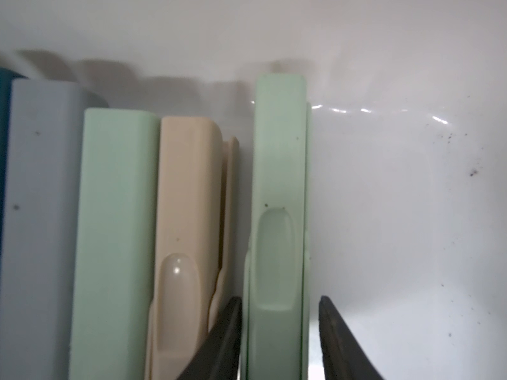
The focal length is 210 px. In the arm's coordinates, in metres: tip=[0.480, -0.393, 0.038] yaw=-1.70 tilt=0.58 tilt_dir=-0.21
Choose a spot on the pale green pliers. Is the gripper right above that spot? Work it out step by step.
Pale green pliers: pixel (278, 197)
Where the gripper would land: (279, 308)
Offset right in the image ~ -0.001 m
Offset up in the image ~ 0.045 m
Image right, in the arm's axes = (cos(yaw), sin(yaw)) = (cos(-1.70), sin(-1.70)) = (-0.129, -0.992)
Image up, in the arm's axes = (-sin(yaw), cos(yaw)) = (0.992, -0.129)
Move = offset right * image right + offset up * image up = -0.001 * (-0.129, -0.992) + 0.045 * (0.992, -0.129) = (0.045, -0.005) m
New position = tip + move = (0.480, -0.393) + (0.045, -0.005) = (0.525, -0.398) m
Length of the move = sqrt(0.045**2 + (-0.005)**2) = 0.045 m
Lined up (within 0.02 m)? 0.045 >= 0.02, so no
